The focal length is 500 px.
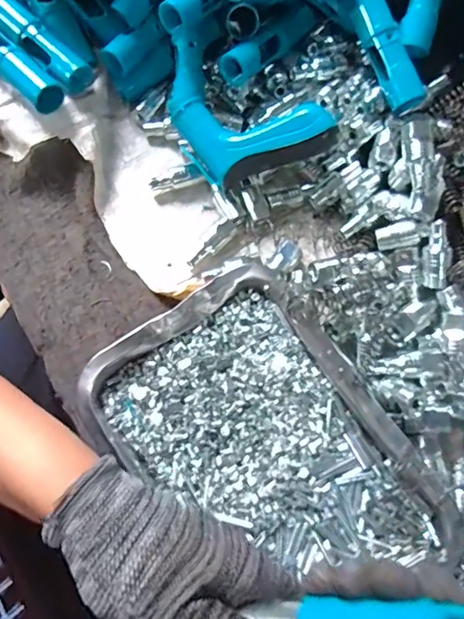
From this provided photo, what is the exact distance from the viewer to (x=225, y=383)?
15.54 inches

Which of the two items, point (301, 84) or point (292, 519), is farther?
point (301, 84)

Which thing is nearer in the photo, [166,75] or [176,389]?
[176,389]

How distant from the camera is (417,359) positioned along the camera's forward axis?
0.39 meters

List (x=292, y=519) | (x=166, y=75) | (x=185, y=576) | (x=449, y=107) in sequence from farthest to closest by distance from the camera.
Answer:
(x=166, y=75), (x=449, y=107), (x=292, y=519), (x=185, y=576)

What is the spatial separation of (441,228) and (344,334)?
0.372ft

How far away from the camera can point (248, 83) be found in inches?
18.02

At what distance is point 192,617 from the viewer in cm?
23.4

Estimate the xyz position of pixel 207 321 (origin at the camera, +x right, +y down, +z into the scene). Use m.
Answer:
(-0.020, 0.008, 0.404)

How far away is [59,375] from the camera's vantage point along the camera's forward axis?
15.84 inches

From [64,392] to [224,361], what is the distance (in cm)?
12.7

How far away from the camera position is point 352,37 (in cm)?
45.5

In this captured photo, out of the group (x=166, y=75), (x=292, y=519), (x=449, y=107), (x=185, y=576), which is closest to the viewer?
(x=185, y=576)

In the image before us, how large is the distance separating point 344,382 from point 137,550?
0.20 m

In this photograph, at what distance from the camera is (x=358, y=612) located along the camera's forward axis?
9.21 inches

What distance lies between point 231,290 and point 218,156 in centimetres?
11.7

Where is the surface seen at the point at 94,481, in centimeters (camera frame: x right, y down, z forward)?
(-6.7, 8.3, 25.4)

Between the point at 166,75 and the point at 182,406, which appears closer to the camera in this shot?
the point at 182,406

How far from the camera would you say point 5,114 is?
43.0 cm

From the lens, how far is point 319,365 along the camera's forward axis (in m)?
0.39

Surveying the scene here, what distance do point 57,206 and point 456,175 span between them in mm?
345

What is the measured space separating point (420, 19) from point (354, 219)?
0.565ft

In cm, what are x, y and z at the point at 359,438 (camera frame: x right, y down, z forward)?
(9.6, 9.6, 39.0)
